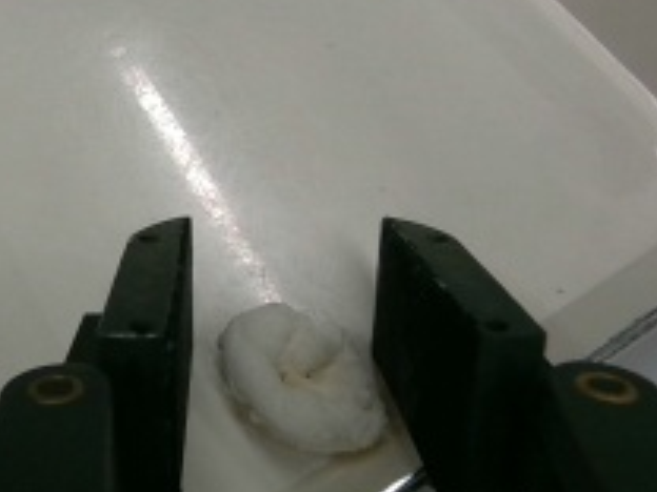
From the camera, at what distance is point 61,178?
4.68 inches

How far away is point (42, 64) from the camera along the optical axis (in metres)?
0.128

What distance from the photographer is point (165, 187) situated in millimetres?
120

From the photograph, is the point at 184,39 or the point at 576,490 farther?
the point at 184,39

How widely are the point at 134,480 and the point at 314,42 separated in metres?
0.095

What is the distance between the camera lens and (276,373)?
99 mm

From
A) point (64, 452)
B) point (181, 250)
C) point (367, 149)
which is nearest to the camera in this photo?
point (64, 452)

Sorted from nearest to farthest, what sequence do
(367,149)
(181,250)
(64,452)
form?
(64,452) < (181,250) < (367,149)

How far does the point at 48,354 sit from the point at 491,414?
0.232ft

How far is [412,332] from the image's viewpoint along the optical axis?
3.28 inches

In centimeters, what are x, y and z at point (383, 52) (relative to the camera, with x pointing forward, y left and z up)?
(13.7, -1.0, 3.8)

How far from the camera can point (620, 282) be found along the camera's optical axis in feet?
0.386

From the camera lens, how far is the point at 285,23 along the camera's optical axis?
138mm

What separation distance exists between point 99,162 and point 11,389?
0.068 m

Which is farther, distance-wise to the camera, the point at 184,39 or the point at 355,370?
the point at 184,39

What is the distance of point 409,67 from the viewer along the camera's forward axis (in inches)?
5.35

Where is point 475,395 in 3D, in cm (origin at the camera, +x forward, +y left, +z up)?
(7.0, -1.4, -1.5)

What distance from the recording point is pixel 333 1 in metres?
0.141

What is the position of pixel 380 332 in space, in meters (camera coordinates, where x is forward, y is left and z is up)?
(0.098, -0.007, -0.012)

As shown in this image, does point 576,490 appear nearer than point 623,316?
Yes

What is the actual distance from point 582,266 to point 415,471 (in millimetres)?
51

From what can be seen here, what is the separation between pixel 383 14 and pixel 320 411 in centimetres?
8.3

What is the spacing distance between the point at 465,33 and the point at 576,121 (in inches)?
1.08
